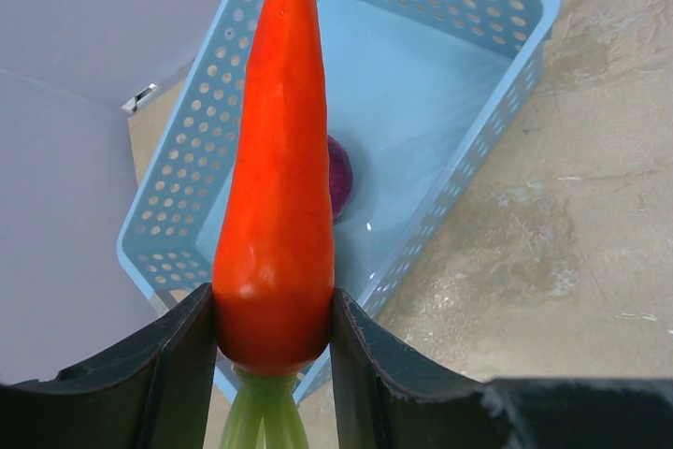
The red veggie at (272,281) sits 12 centimeters from the camera.
